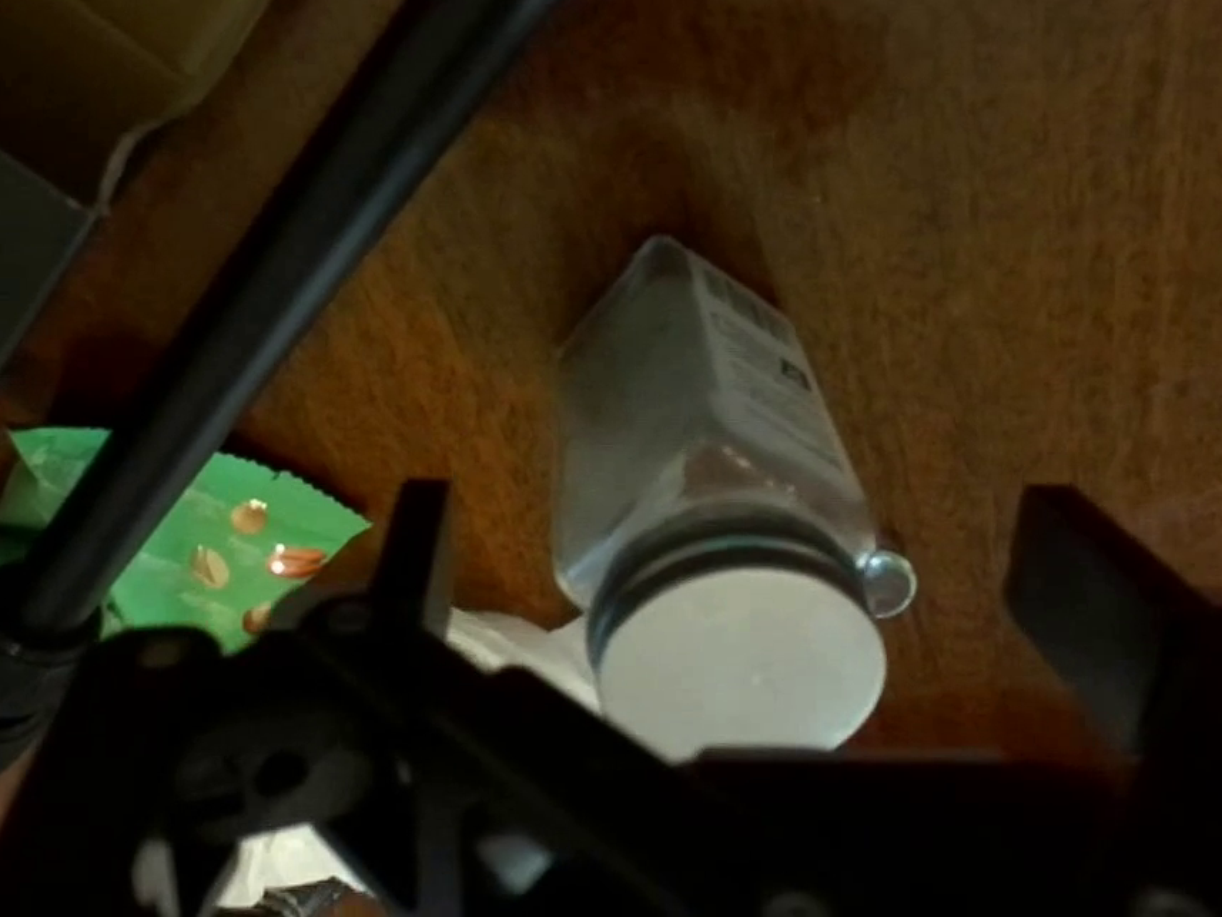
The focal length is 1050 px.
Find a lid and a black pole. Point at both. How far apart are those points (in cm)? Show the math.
Lid: at (743, 661), depth ≈ 15.7 cm
Black pole: at (322, 246), depth ≈ 17.5 cm
Gap across the image ≈ 9.3 cm
Depth gap = 17.5 - 15.7 = 1.8 cm
Total distance = √(gap across the image² + depth gap²) = √(9.3² + 1.8²) = 9.5 cm
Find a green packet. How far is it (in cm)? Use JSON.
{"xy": [223, 531], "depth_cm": 26.0}
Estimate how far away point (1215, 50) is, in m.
0.21
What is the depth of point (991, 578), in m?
0.28
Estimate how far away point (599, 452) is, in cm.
18.9
